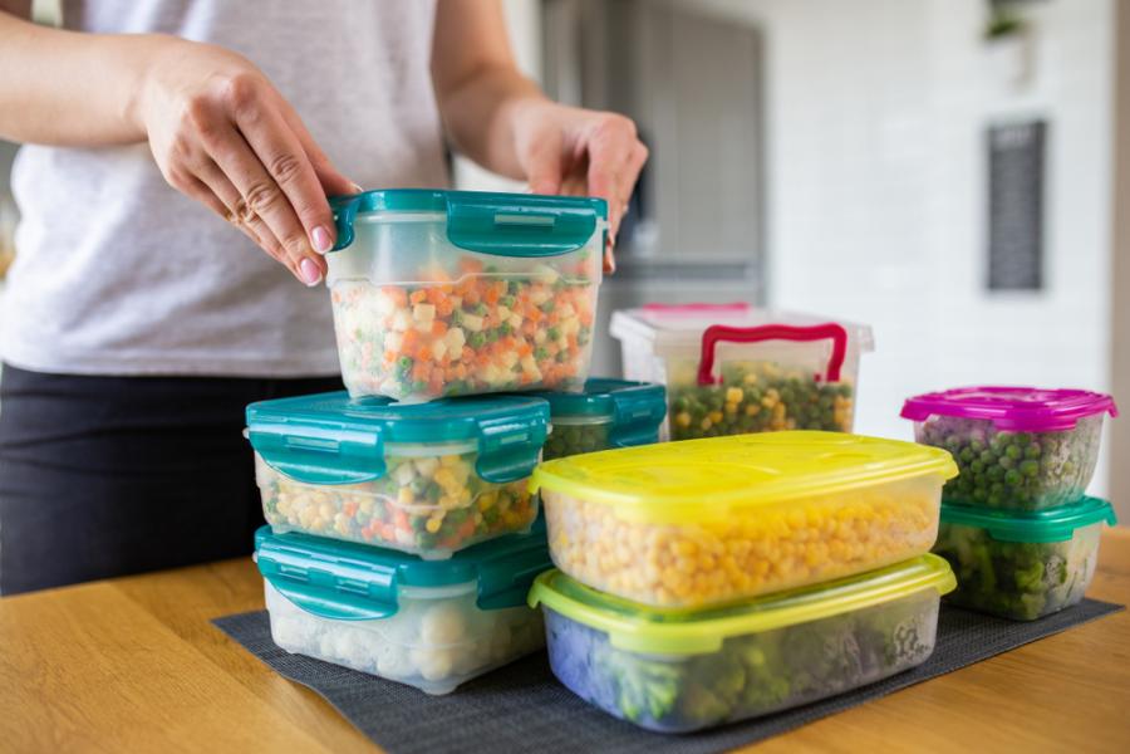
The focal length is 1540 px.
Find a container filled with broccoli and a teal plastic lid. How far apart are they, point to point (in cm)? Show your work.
Container filled with broccoli: at (741, 646), depth ≈ 76.2 cm
Teal plastic lid: at (386, 424), depth ≈ 80.8 cm
Difference across the image ≈ 21.1 cm
Depth difference = 80.8 - 76.2 = 4.6 cm
Distance = √(difference across the image² + depth difference²) = √(21.1² + 4.6²) = 21.6 cm
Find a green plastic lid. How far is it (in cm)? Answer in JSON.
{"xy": [733, 618], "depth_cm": 75.7}
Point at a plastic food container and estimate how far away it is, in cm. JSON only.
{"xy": [740, 514], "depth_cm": 75.4}
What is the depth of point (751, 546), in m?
0.758
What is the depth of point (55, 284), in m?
1.130
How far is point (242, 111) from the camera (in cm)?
84.1
